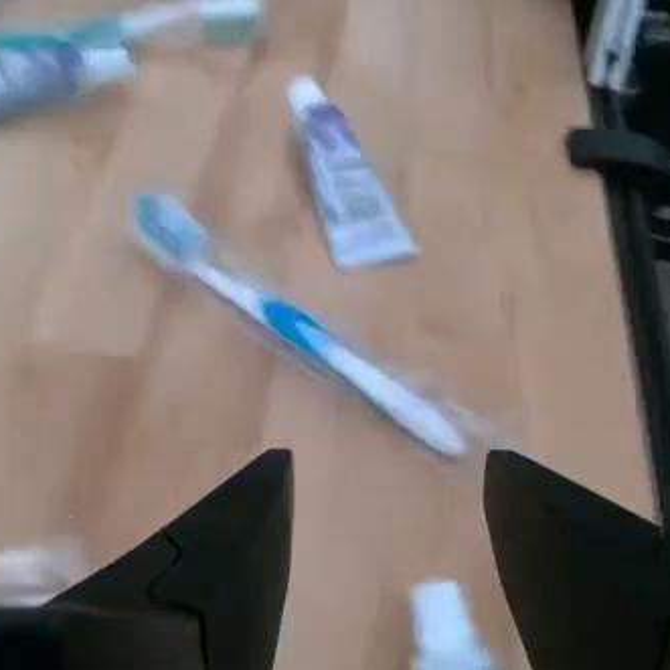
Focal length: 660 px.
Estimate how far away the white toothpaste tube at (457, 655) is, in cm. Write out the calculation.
Real size ≈ 2.1 cm
Edges: (416, 659), (489, 653)
Apparent size = √((489 - 416)² + (659 - 653)²) = 73 px
Depth = focal length × real size / apparent size = 660 × 2.1 / 73 = 19.0 cm
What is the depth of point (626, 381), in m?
0.272
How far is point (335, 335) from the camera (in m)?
0.258
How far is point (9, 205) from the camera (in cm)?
27.2
